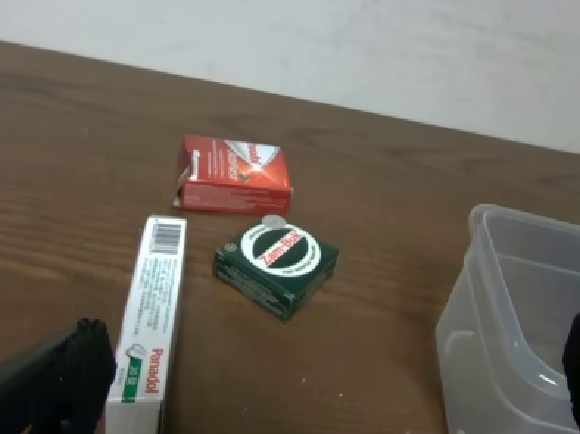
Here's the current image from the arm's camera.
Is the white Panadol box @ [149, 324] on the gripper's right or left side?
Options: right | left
left
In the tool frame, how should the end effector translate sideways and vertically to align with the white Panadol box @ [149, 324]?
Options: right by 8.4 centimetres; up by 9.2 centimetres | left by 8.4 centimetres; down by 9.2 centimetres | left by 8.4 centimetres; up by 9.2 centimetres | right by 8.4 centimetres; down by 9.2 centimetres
left by 8.4 centimetres; down by 9.2 centimetres
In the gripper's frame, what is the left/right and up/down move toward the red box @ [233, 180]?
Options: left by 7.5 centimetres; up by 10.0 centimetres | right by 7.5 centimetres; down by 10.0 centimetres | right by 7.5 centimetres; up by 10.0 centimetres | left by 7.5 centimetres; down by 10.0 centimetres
left by 7.5 centimetres; down by 10.0 centimetres
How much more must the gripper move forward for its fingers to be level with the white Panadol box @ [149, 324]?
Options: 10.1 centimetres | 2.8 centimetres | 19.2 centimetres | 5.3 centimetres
10.1 centimetres
